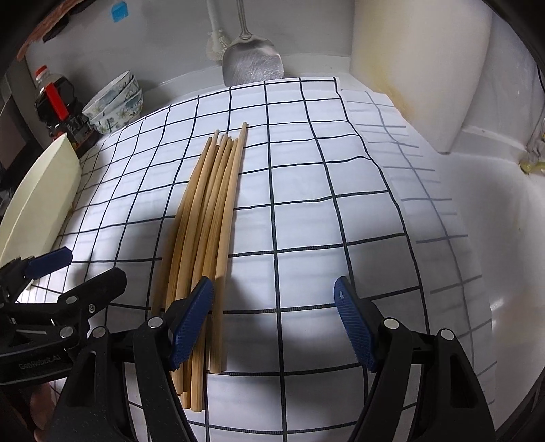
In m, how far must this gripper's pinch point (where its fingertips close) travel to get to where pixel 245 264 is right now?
0.03

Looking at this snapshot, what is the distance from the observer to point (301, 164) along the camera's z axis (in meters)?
0.17

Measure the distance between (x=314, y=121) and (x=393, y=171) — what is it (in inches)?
4.14

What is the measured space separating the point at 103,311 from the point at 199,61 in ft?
1.37

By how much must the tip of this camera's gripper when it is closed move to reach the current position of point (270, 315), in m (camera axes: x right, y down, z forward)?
(-0.003, 0.013, -0.012)

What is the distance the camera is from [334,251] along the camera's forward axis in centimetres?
13.2

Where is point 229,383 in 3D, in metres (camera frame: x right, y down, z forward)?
(-0.026, 0.088, 0.097)

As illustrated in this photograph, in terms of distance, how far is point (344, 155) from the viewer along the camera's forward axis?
17.3cm

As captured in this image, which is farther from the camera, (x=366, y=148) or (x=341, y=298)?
(x=366, y=148)

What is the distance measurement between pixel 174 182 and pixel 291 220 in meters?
0.12

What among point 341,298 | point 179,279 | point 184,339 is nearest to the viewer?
point 184,339

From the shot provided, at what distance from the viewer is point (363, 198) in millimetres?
148

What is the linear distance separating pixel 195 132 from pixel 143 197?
104 mm

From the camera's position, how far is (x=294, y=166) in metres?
0.17

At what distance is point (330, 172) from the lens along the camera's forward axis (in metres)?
0.16

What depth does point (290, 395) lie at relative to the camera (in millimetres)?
91

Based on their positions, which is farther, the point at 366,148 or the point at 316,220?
the point at 366,148

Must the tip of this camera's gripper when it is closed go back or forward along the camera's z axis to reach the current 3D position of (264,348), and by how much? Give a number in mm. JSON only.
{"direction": "back", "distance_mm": 22}

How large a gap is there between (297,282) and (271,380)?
62mm

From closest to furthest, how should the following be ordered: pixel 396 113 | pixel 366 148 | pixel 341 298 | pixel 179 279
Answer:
pixel 341 298, pixel 179 279, pixel 366 148, pixel 396 113

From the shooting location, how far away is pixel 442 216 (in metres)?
0.14

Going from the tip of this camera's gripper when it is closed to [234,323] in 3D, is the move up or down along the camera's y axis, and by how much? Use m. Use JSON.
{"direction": "down", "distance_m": 0.018}

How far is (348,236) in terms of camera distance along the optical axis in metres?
0.14

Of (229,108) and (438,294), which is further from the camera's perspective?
(229,108)

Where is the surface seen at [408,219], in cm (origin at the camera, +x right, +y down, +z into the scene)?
(10.3, -1.0, 13.6)

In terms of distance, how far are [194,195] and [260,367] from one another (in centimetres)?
13.9

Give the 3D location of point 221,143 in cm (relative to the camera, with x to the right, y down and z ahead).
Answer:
(-5.3, -9.1, 19.8)
